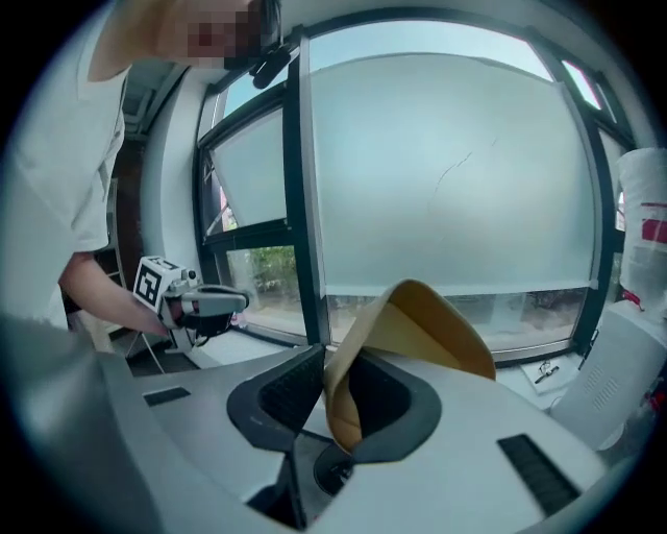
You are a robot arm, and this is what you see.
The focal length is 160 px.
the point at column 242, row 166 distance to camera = 78.3 cm
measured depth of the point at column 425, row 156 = 50.0 cm
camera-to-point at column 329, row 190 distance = 65.8 cm
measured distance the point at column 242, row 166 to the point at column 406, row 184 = 93.0 cm
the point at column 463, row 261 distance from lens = 53.9 cm
